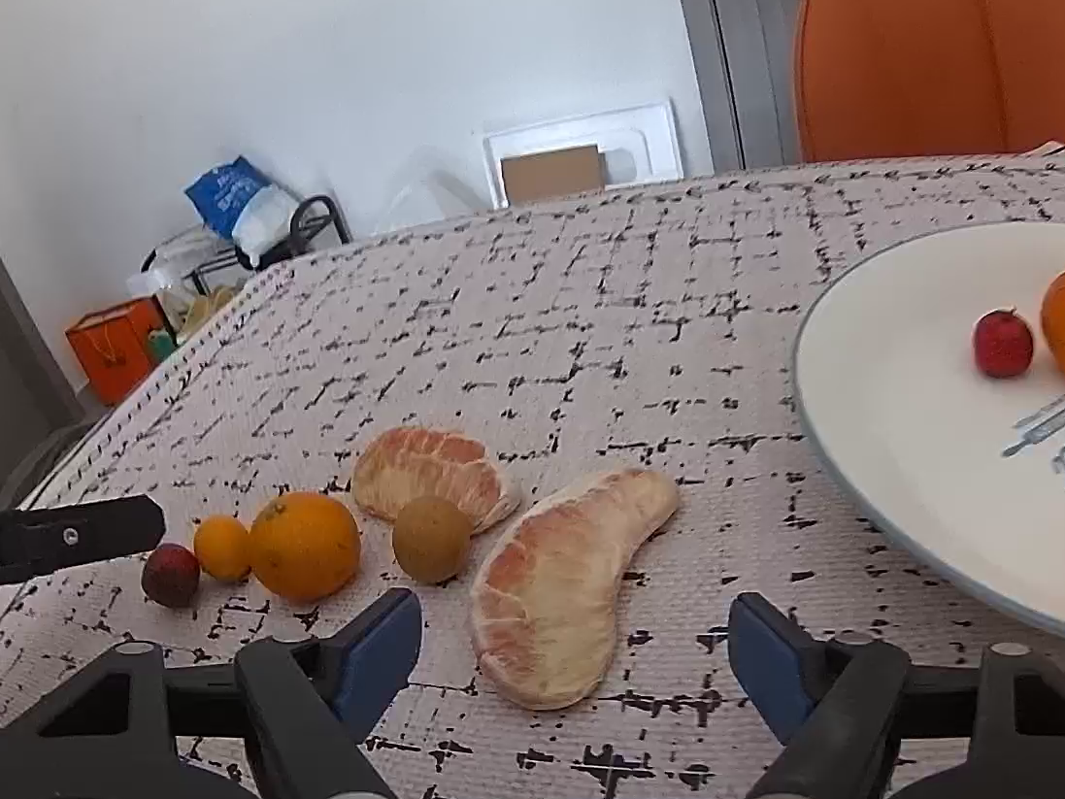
After mirroring the image horizontally, which of the two has the smaller x coordinate, the smaller peeled segment at <543, 596> or the small red fruit at <1001, 338>?
The small red fruit.

To drag a cursor across this photo from the smaller peeled segment at <543, 596> to the small red fruit at <1001, 338>, which way would you move the mouse, right or left?
Right.

Rotating the image by a half turn, which half holds the white plate at <952, 460>, right or left?
Left.

